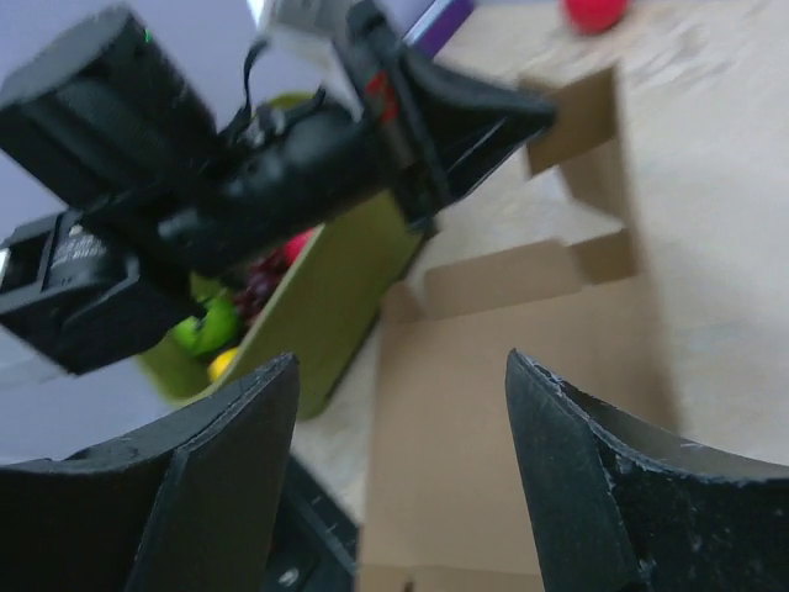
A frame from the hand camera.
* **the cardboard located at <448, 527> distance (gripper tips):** 14.0 in.
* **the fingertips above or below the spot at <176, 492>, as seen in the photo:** Above.
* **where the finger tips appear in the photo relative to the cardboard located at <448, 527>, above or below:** Above.
